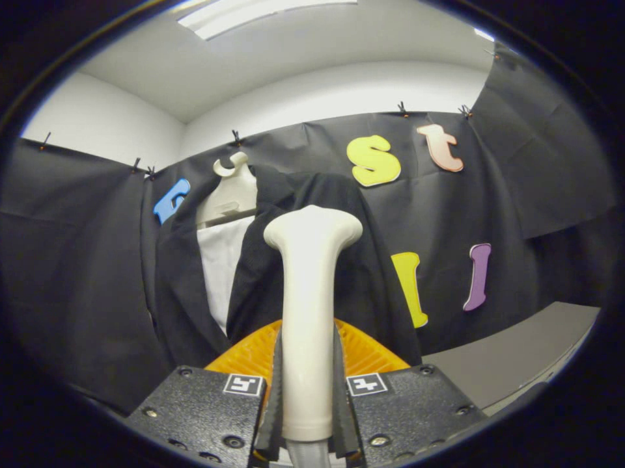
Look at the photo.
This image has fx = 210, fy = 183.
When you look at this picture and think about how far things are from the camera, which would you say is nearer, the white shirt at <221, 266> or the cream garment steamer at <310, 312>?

The cream garment steamer

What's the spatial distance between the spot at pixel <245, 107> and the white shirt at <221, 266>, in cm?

162.5 centimeters

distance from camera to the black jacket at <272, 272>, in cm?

25.3 centimeters

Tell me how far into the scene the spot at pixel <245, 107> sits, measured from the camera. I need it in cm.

130.2 centimeters

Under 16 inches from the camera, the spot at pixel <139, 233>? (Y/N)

N

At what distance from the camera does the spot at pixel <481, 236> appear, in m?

0.611 meters

